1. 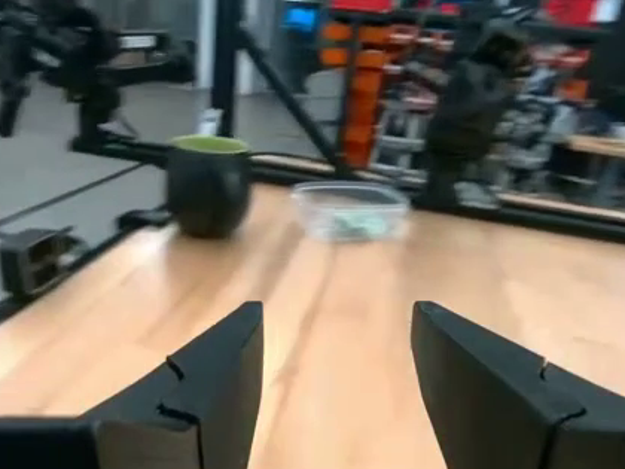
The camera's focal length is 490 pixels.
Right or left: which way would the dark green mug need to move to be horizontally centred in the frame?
Right.

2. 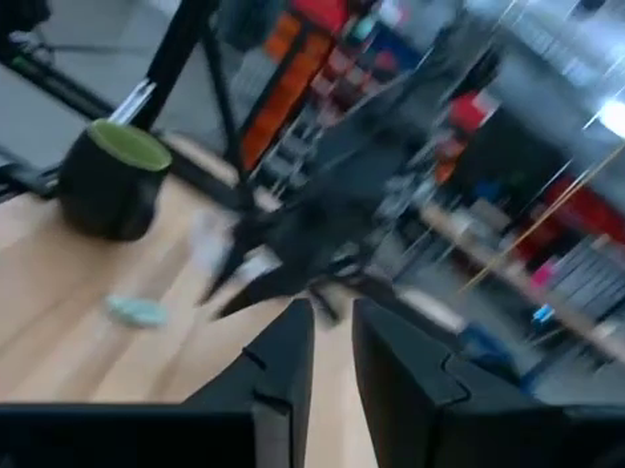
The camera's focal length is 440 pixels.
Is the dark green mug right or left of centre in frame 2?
Left.

